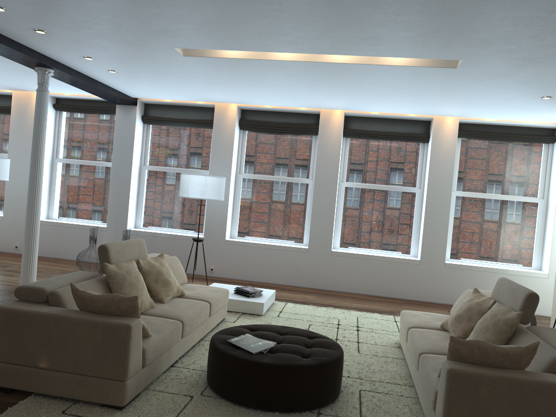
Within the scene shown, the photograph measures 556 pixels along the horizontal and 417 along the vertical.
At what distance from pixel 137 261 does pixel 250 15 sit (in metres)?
2.46

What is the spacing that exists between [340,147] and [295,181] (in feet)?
3.32

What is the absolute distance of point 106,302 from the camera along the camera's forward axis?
3.20 meters

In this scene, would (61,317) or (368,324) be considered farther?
(368,324)

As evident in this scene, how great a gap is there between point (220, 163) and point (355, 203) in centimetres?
245

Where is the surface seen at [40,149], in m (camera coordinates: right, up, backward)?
(-3.12, 0.77, -6.32)

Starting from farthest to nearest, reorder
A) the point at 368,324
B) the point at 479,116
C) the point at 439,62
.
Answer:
1. the point at 479,116
2. the point at 368,324
3. the point at 439,62

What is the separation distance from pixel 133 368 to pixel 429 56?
12.6 ft

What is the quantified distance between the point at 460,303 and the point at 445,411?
2.41 meters

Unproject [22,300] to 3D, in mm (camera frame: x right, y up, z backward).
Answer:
(-1822, -656, -3435)

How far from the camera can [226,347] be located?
3524 millimetres

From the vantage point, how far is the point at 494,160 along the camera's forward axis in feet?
26.3

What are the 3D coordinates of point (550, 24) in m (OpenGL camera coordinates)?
(2.10, 1.42, -3.71)

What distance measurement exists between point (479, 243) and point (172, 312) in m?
5.74

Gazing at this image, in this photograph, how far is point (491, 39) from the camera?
13.5 ft

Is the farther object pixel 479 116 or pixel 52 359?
pixel 479 116

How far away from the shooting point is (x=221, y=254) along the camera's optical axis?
8.38 metres

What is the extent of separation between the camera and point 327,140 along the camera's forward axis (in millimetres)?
8081

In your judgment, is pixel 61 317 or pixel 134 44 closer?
pixel 61 317

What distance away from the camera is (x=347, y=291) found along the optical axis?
8.06 metres

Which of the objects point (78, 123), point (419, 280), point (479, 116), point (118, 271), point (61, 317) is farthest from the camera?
point (78, 123)

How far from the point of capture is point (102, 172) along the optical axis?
9079mm

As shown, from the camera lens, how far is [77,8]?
4.28 metres
